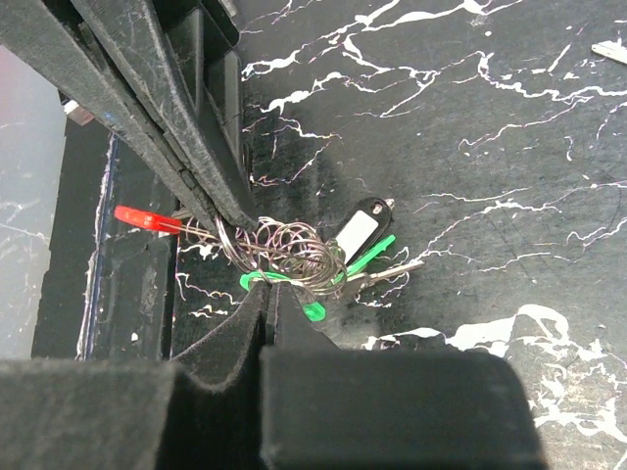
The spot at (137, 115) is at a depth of 116 millimeters.
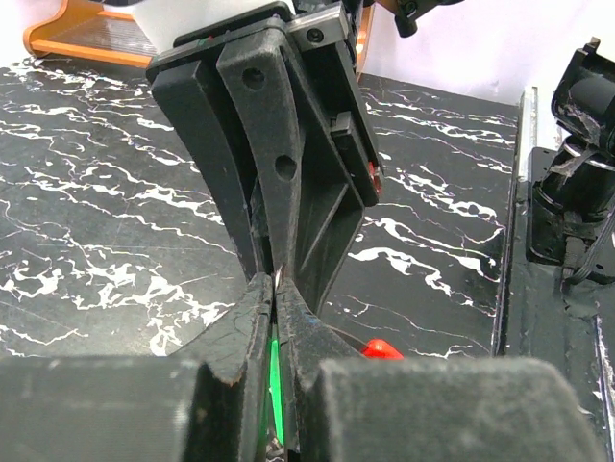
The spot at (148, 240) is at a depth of 346 millimeters.
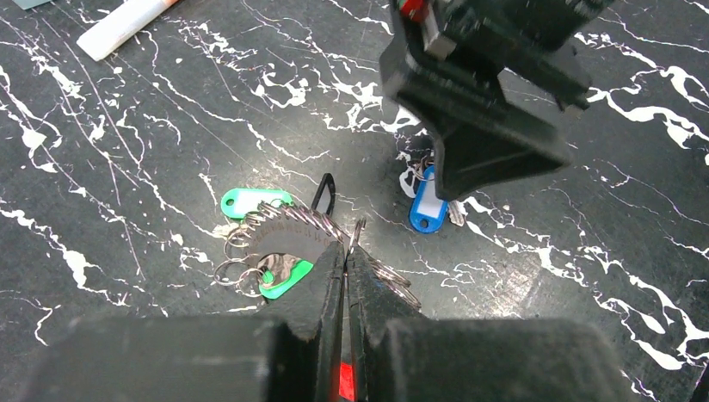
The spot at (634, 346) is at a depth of 223 millimeters.
